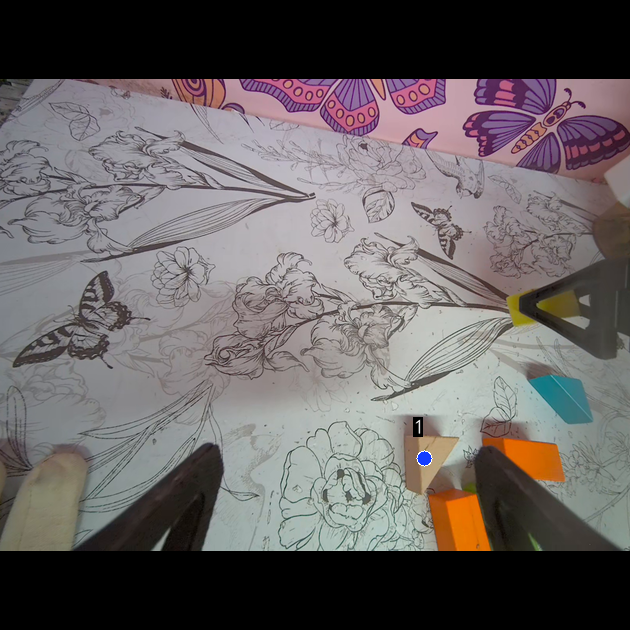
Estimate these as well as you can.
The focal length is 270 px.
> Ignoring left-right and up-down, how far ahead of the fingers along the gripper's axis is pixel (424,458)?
8 cm.
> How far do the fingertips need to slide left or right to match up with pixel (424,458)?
Right 6 cm.
